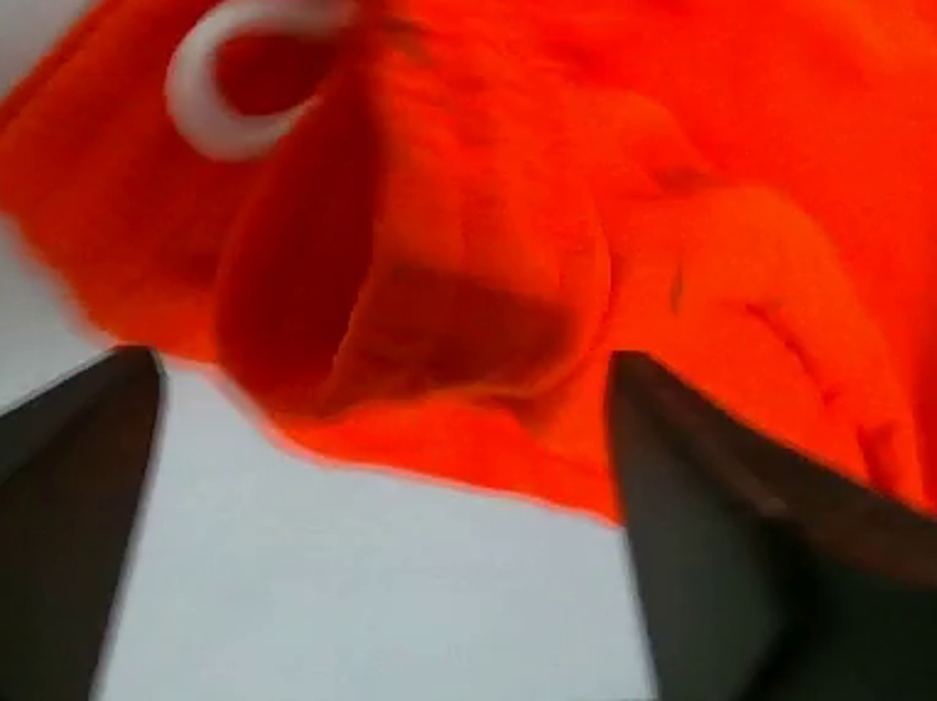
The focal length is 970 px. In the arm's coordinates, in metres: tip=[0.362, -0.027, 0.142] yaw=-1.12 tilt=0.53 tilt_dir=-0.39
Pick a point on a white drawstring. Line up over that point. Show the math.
White drawstring: at (226, 136)
Going straight down, the gripper lands at: (235, 148)
Offset right in the picture ~ -0.001 m
Offset up in the picture ~ 0.003 m
Picture right, in the arm's axes = (cos(yaw), sin(yaw)) = (cos(-1.12), sin(-1.12)) = (0.436, -0.900)
Picture up, in the arm's axes = (-sin(yaw), cos(yaw)) = (0.900, 0.436)
Move = offset right * picture right + offset up * picture up = -0.001 * (0.436, -0.900) + 0.003 * (0.900, 0.436) = (0.002, 0.002) m
Target = tip + move = (0.362, -0.027) + (0.002, 0.002) = (0.364, -0.025) m
Length of the move = sqrt(0.002**2 + 0.002**2) = 0.003 m
Lined up before the move (within 0.02 m)? 0.003 < 0.02, so yes
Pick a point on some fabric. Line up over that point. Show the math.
Fabric: at (685, 87)
Going straight down, the gripper lands at: (235, 148)
Offset right in the picture ~ 0.132 m
Offset up in the picture ~ -0.008 m (measured in the arm's xy plane; from this camera angle, the point appears above the landing spot)
Picture right, in the arm's axes = (cos(yaw), sin(yaw)) = (cos(-1.12), sin(-1.12)) = (0.436, -0.900)
Picture up, in the arm's axes = (-sin(yaw), cos(yaw)) = (0.900, 0.436)
Move = offset right * picture right + offset up * picture up = 0.132 * (0.436, -0.900) + (-0.008) * (0.900, 0.436) = (0.050, -0.122) m
Target = tip + move = (0.362, -0.027) + (0.050, -0.122) = (0.412, -0.149) m
Length of the move = sqrt(0.050**2 + (-0.122)**2) = 0.132 m
Lined up before the move (within 0.02 m)? 0.132 >= 0.02, so no
